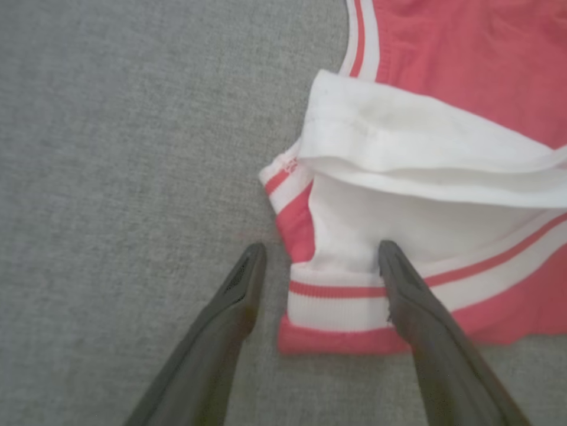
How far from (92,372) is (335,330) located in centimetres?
7.0

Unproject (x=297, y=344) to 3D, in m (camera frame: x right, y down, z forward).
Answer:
(0.004, 0.041, 0.088)

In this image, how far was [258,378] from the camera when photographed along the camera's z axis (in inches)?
3.51

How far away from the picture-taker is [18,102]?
101mm

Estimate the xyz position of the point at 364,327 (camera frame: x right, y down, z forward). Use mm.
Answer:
(26, 37, 89)

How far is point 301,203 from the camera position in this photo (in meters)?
0.100

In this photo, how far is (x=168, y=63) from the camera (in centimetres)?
11.4

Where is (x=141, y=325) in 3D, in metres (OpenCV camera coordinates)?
(-0.041, 0.033, 0.088)

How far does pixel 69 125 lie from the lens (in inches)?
3.99

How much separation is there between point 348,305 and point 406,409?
0.046 metres

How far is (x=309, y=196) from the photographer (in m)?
0.099

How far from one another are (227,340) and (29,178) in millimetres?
79

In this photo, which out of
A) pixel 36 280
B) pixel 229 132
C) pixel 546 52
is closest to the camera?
pixel 36 280

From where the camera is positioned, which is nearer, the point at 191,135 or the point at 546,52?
the point at 191,135

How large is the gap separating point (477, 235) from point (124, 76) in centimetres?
14.0

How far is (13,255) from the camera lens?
8.8 centimetres

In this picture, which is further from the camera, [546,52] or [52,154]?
[546,52]

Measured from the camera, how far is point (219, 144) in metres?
0.107

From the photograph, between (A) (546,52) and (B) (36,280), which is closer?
(B) (36,280)

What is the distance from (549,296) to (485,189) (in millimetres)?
59

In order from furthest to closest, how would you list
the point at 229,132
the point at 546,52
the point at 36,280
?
the point at 546,52 → the point at 229,132 → the point at 36,280

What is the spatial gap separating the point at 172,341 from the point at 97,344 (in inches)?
0.79

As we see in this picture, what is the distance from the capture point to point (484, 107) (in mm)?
128
